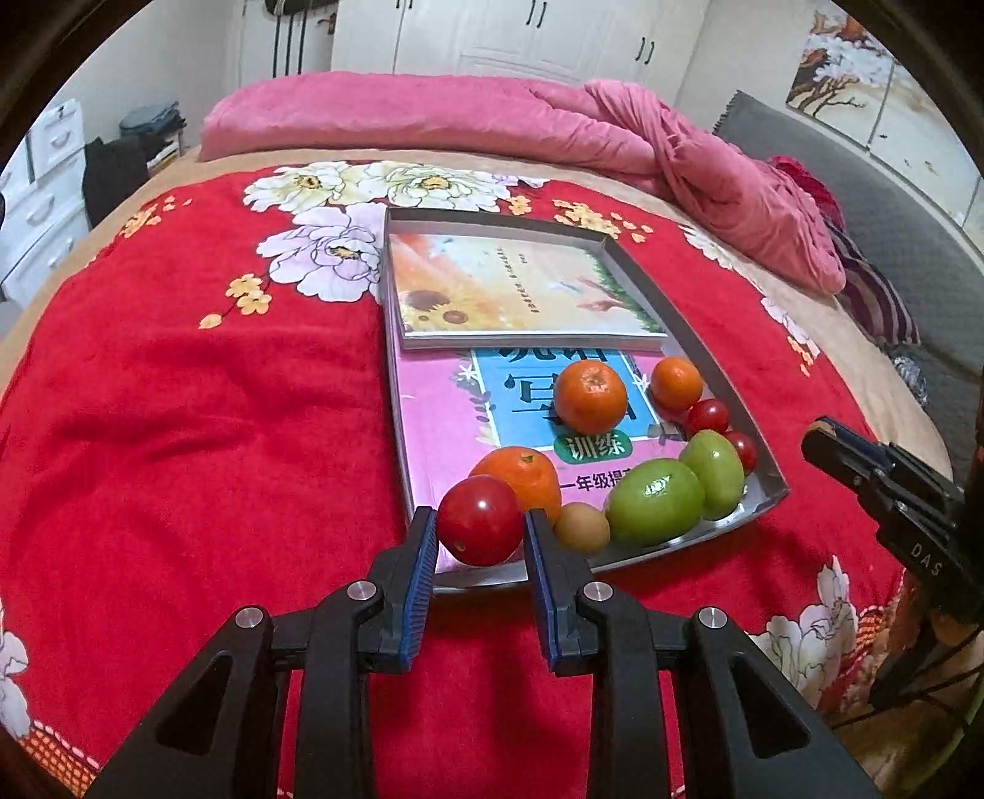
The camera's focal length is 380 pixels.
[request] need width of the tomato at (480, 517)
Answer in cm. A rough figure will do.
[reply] Maybe 3 centimeters.
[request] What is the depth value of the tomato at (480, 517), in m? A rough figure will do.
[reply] 0.11 meters or so.
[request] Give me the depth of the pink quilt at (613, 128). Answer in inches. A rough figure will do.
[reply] Approximately 23 inches.
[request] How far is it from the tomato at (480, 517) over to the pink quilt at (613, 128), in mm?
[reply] About 848 millimeters apart.
